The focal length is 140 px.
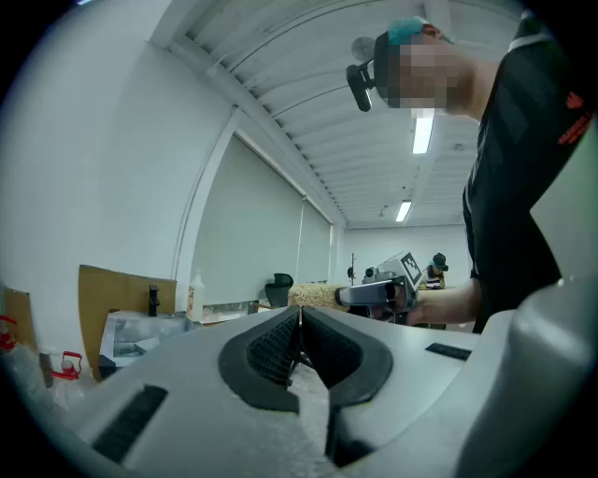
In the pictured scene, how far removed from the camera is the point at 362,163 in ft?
8.128

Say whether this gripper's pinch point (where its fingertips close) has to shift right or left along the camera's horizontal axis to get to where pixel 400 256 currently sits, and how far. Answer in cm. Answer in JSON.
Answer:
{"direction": "right", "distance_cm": 18.1}

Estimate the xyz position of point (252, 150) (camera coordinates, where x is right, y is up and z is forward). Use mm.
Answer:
(-700, 1323, 1877)

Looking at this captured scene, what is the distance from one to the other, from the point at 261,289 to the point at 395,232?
4798mm

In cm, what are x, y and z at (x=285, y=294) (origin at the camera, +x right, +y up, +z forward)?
(-17.1, -72.5, 170.7)

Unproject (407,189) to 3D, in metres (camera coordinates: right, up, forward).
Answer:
(2.687, 1.182, 2.862)

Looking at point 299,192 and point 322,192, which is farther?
point 322,192

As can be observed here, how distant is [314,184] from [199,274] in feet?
9.425

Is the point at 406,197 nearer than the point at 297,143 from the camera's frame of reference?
No

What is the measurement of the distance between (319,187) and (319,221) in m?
1.029

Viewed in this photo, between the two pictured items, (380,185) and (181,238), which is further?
(380,185)

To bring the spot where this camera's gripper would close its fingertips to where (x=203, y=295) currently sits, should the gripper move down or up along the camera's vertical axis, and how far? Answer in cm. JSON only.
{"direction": "down", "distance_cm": 28.5}

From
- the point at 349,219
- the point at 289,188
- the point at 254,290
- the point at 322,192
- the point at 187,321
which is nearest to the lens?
the point at 187,321

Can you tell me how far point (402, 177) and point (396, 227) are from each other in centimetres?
244.7

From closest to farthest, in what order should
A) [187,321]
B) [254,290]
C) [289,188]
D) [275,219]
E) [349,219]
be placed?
1. [187,321]
2. [254,290]
3. [275,219]
4. [289,188]
5. [349,219]

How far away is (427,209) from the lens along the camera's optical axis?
3301mm

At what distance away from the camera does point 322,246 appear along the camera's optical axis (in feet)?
13.017

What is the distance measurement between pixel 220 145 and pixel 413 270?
5.182ft

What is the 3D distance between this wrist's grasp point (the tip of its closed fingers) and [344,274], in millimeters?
4853

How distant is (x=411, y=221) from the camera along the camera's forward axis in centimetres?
411.4

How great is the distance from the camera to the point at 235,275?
1460 millimetres

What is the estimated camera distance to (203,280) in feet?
3.682

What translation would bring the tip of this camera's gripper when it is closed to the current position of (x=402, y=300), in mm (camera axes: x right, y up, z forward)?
(170, -55, 88)

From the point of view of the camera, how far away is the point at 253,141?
1.755 m

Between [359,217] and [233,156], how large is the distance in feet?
15.304

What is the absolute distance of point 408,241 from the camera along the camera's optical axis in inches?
160.49

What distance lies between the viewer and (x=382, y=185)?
9.751 ft
